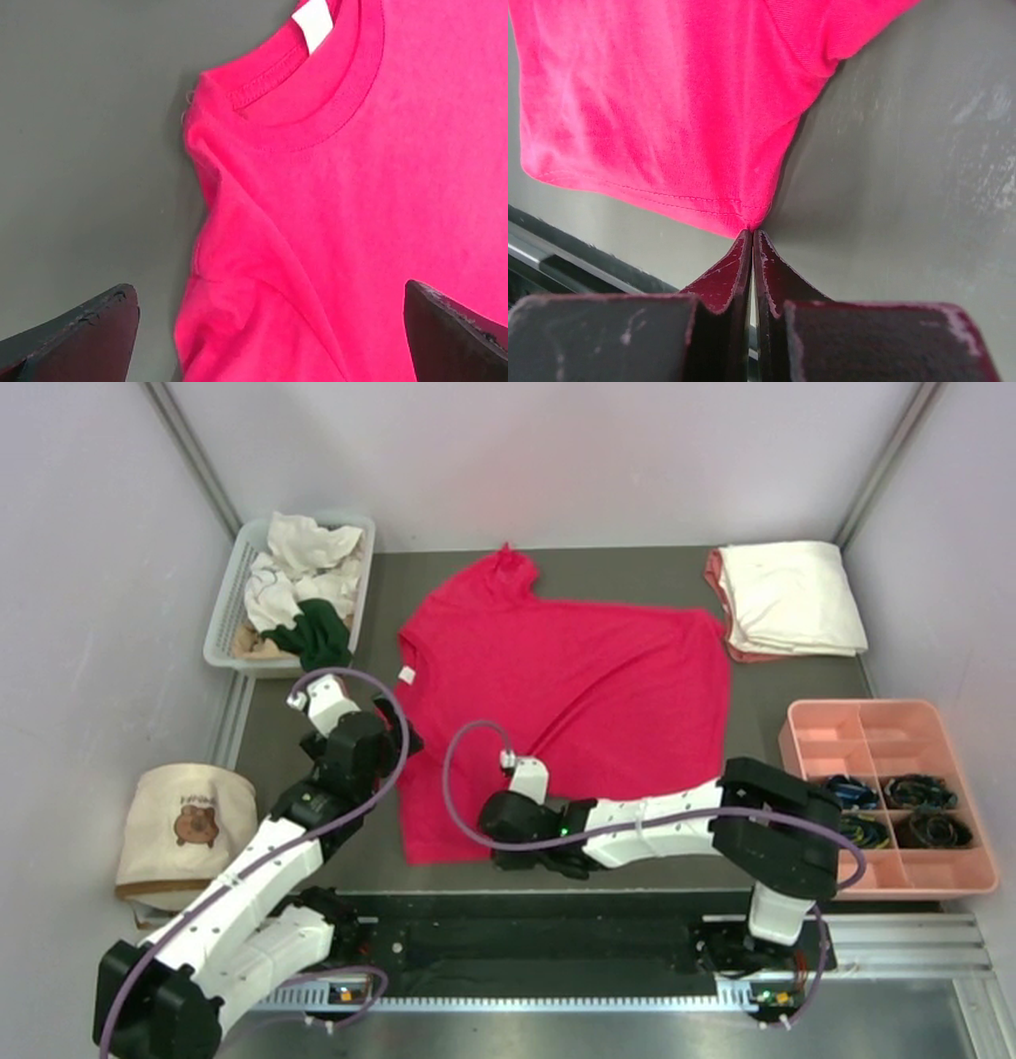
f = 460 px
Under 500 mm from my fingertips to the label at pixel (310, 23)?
yes

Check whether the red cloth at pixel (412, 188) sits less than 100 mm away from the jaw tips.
no

